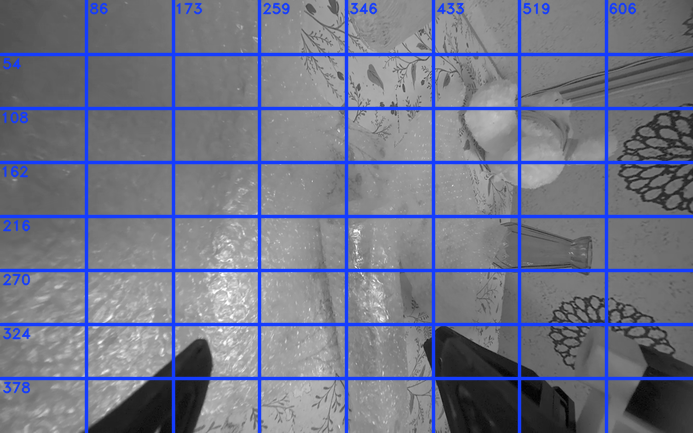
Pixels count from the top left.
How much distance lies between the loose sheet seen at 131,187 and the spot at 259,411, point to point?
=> 19.2 cm
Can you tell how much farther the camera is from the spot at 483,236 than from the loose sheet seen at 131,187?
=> 32.5 cm
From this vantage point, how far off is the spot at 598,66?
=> 53.6 cm
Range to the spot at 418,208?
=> 33.9 cm
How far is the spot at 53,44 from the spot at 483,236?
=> 58.1 cm
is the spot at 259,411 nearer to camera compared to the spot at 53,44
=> No
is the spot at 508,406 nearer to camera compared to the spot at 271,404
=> Yes
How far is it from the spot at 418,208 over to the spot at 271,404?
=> 27.1 cm
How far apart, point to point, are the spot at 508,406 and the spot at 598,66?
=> 80.8 cm
